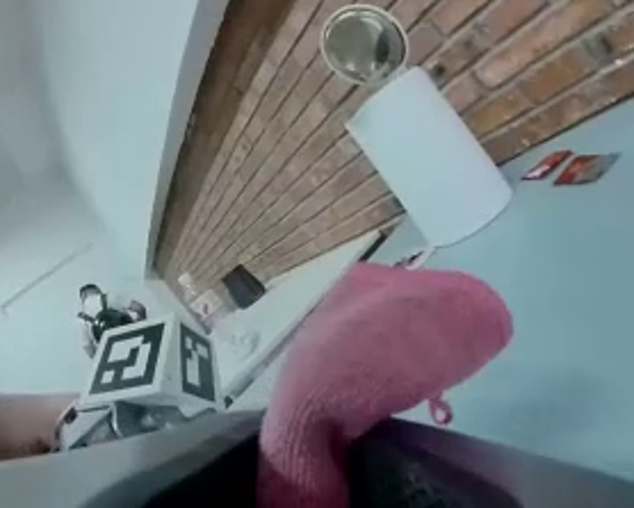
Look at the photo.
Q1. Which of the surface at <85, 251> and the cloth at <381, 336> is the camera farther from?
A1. The surface at <85, 251>.

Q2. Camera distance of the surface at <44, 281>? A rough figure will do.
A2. 3088 millimeters.

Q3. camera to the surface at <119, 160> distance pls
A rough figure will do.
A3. 1653 millimeters.

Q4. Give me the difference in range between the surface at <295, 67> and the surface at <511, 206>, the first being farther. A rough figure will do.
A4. 348 millimeters.

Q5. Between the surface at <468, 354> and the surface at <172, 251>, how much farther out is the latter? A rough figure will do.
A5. 2468 millimeters.

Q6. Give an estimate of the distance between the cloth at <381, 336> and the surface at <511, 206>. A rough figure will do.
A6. 392 millimeters.

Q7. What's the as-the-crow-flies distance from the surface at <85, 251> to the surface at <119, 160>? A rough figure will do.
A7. 2290 millimeters.

